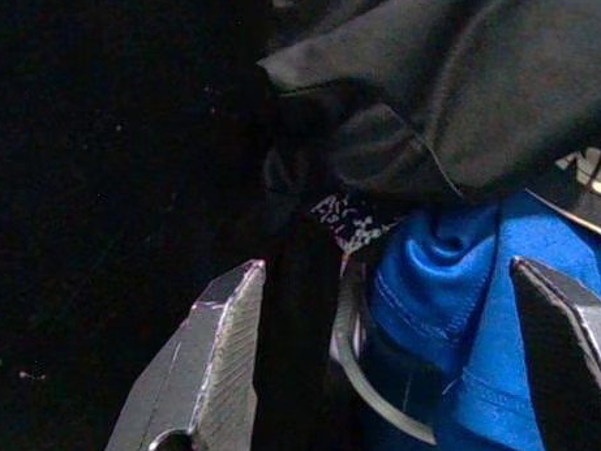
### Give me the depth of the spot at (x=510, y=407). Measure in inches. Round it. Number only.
8

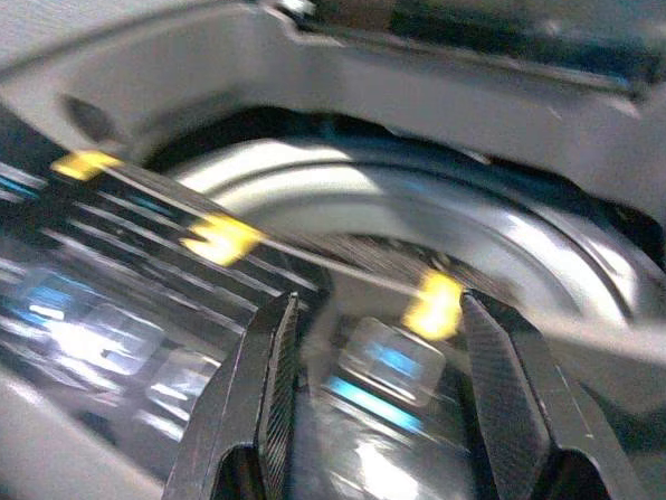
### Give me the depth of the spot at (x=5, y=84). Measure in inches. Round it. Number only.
10

